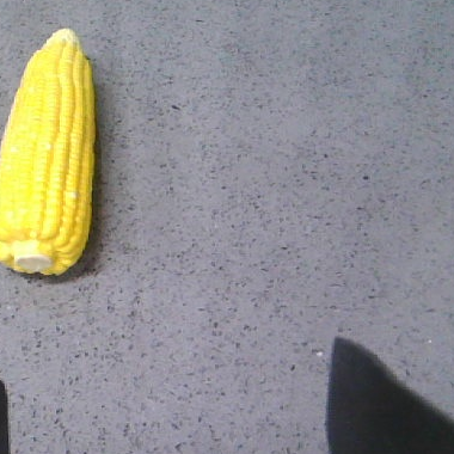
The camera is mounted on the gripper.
Should a planner that only sees the left half of the picture be able to grasp the corn? Yes
Would a small pan to the left move the corn closer to the edge of the picture? No
